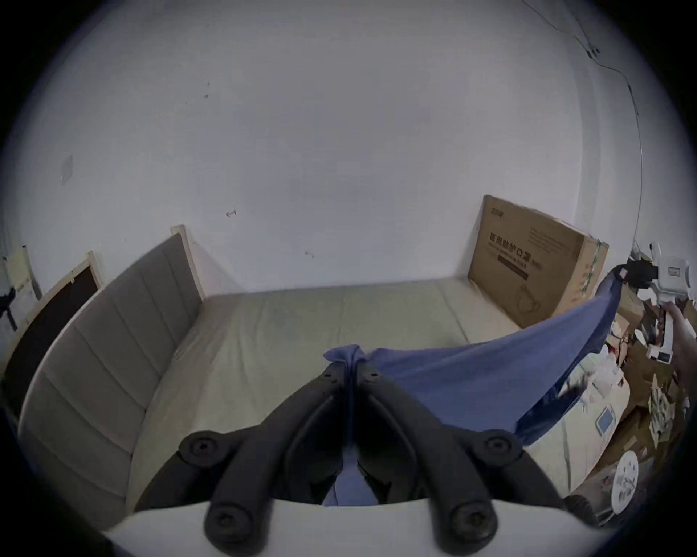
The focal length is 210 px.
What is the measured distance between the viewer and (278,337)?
700 millimetres

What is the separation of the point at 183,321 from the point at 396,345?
33.93 inches

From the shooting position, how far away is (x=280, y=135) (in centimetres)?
65.0

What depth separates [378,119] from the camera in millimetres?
675

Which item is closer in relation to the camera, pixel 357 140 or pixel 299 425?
pixel 299 425

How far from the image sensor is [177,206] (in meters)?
0.69

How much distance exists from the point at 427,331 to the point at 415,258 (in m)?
0.43

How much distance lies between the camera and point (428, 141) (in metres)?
0.75

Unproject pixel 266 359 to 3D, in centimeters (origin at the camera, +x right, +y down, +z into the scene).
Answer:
(-27.0, 26.3, 60.8)

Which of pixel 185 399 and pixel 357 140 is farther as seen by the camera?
pixel 357 140

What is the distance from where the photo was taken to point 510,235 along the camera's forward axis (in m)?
0.79

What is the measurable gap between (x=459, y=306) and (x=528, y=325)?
358 millimetres

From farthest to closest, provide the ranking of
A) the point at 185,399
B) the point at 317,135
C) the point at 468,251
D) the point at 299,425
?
the point at 468,251, the point at 317,135, the point at 185,399, the point at 299,425

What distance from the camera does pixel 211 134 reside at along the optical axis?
1.891 ft

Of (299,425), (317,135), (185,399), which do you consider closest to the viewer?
(299,425)

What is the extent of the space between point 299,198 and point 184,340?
0.75m

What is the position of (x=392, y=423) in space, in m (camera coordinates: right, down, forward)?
(0.016, 0.051, 0.061)

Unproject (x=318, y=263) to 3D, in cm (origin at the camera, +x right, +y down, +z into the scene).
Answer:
(-14.2, -7.5, 95.6)

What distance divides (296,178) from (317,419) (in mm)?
852

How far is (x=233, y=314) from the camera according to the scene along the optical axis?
2.624ft

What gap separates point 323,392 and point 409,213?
3.116 ft

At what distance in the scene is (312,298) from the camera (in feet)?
3.01

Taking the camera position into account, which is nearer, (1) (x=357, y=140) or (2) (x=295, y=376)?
(2) (x=295, y=376)
